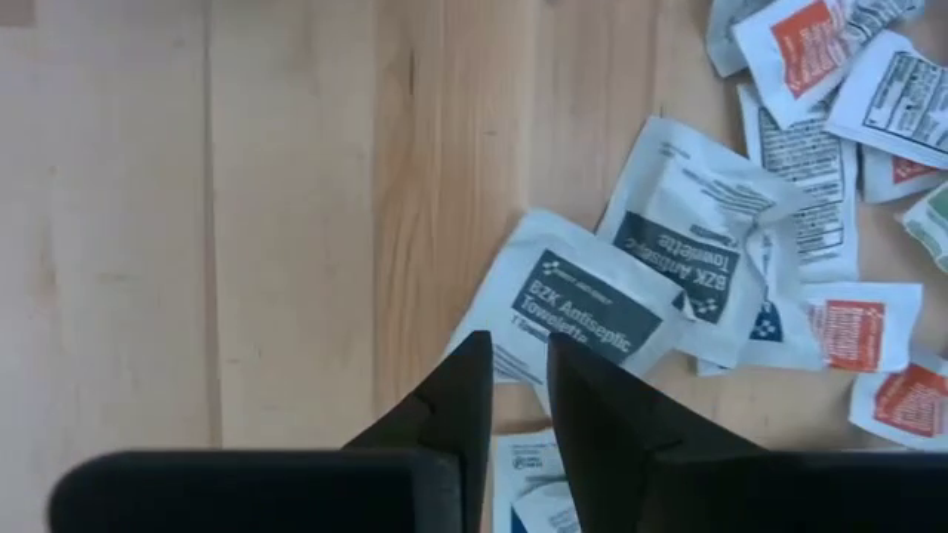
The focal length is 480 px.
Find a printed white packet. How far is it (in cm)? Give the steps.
Location: (890, 105)
Endpoints: (885, 150), (919, 53)
Apparent size = √((919 - 885)² + (150 - 53)²) = 103 px
Real size ≈ 2.7 cm
Depth = focal length × real size / apparent size = 480 × 2.7 / 103 = 12.6 cm
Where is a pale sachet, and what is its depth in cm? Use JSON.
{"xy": [899, 400], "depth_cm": 14.4}
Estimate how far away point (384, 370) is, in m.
0.14
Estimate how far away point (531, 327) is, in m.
0.14
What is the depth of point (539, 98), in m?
0.13
